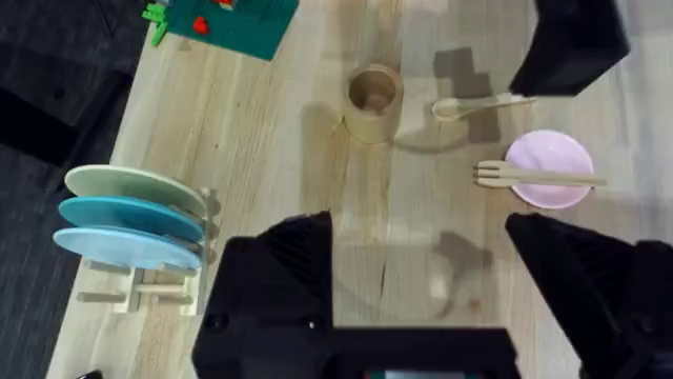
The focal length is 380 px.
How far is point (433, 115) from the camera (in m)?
0.404
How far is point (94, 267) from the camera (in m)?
0.380
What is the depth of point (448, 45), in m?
0.426
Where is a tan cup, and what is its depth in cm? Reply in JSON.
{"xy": [374, 91], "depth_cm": 38.2}
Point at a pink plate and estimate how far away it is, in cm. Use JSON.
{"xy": [545, 151], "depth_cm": 37.5}
